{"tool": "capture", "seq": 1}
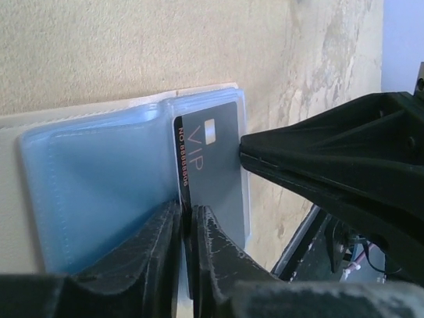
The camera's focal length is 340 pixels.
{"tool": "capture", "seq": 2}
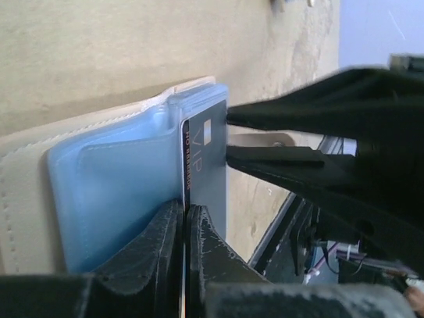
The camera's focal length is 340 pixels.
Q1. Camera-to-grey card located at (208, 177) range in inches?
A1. 6.6

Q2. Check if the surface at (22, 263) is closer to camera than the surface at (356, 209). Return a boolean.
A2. true

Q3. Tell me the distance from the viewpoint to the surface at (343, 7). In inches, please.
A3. 24.8

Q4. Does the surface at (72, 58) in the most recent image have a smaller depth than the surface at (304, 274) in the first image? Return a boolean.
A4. true

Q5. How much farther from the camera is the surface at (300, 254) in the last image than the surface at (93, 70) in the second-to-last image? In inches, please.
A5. 12.0

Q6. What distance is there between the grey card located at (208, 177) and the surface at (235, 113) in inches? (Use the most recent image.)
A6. 1.5

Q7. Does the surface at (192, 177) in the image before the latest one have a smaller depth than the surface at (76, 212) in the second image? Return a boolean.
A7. false

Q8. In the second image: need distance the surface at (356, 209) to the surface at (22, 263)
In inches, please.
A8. 5.3

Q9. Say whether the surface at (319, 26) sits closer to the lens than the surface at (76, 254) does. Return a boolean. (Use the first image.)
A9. false

